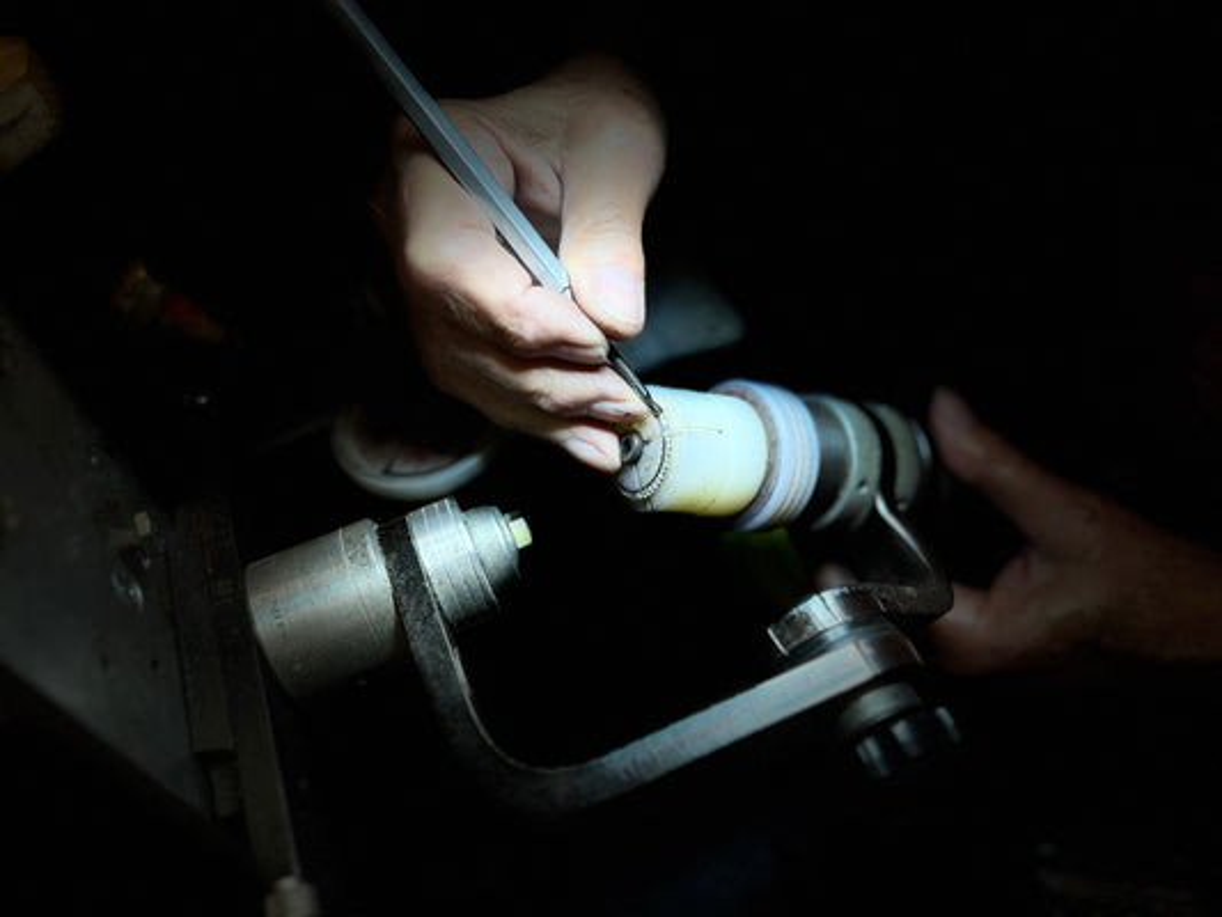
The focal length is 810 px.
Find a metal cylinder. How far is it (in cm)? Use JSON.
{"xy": [358, 597], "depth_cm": 21.4}
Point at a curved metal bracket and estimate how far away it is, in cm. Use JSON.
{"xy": [672, 737], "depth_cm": 19.2}
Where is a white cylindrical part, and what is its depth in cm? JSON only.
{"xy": [698, 455], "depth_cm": 23.8}
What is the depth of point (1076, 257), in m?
0.315
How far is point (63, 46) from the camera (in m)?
0.272
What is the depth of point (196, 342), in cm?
27.8
